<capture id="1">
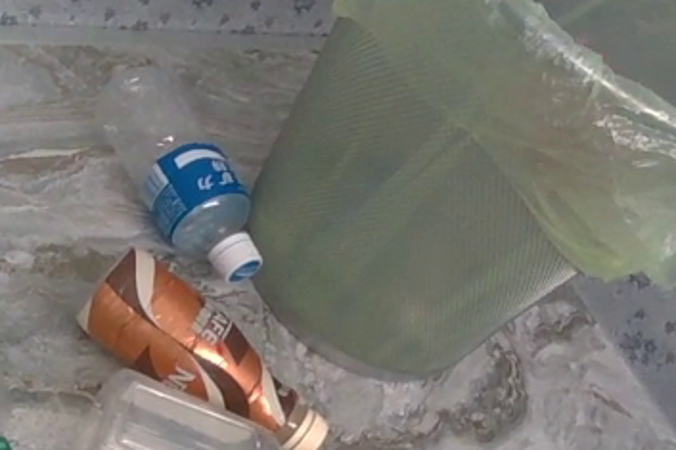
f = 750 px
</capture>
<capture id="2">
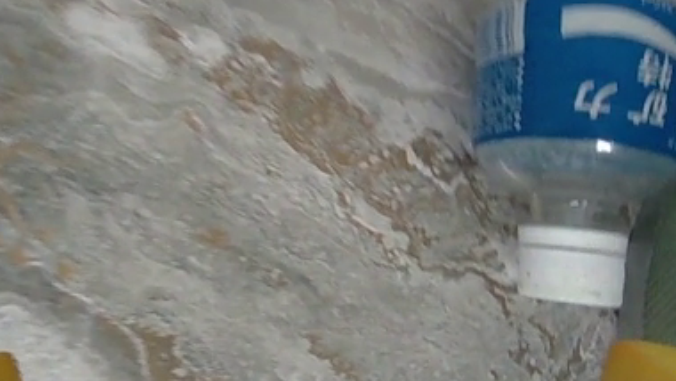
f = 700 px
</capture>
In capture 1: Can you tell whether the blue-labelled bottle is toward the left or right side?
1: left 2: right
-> 1: left
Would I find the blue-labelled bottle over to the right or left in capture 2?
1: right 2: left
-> 1: right
